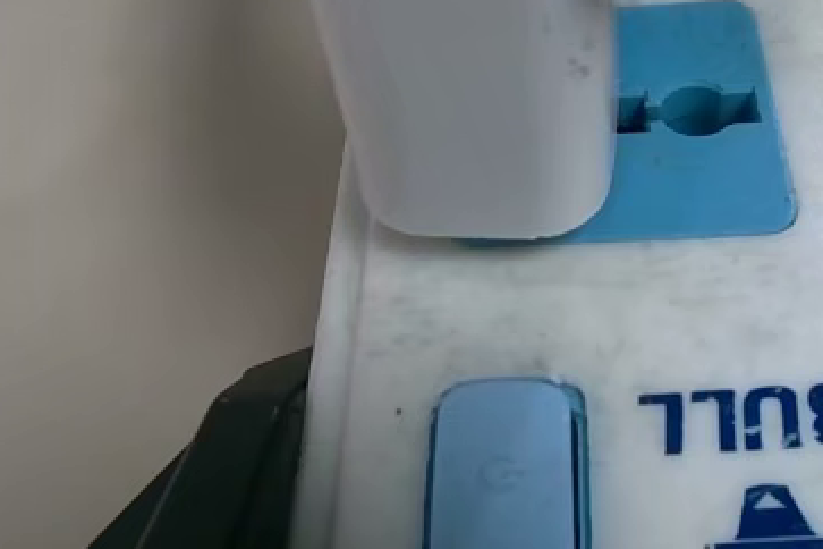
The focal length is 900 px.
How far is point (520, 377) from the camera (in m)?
0.08
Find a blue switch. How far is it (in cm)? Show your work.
Location: (506, 534)
Edges: (427, 504), (586, 504)
Size in the image = 586 - 427 = 159 px
Actual size ≈ 1.3 cm
Depth = focal length · actual size / size in the image = 900 · 1.3 / 159 = 7.4 cm
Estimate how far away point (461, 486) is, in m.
0.07
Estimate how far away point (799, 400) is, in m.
0.08
